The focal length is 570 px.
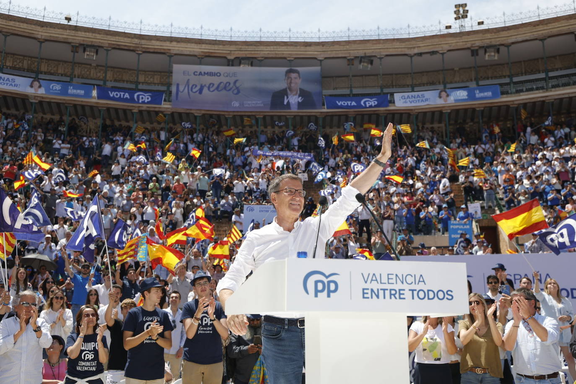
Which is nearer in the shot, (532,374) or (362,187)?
(362,187)

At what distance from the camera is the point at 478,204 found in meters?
18.5

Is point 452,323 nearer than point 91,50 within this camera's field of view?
Yes

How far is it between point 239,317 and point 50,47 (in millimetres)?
32378

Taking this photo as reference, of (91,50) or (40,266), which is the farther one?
(91,50)

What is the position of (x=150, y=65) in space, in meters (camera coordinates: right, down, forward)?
(-8.12, -7.46, 33.38)

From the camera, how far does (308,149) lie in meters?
29.6

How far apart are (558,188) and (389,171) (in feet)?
20.8

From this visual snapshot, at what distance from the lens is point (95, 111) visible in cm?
3139

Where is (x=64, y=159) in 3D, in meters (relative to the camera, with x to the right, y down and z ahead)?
(-9.46, -1.39, 23.97)

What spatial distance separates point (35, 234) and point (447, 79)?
27583 millimetres

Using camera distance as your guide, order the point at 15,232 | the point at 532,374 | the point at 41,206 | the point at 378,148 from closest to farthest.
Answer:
the point at 532,374
the point at 15,232
the point at 41,206
the point at 378,148

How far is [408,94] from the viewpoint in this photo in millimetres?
30047

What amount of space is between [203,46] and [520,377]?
2831cm

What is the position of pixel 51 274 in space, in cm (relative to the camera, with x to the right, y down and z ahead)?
(-575, 200, 1375)

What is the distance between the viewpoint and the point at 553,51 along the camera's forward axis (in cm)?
3116

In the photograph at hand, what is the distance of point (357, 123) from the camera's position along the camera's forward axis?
32688mm

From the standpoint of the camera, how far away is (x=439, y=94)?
1168 inches

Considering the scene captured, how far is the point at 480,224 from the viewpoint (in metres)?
20.5

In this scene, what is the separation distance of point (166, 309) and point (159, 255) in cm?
313

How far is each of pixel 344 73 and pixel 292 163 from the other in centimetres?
1165

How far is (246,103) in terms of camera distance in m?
30.9

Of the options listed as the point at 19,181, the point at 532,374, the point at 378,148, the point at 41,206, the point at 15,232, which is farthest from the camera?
the point at 378,148
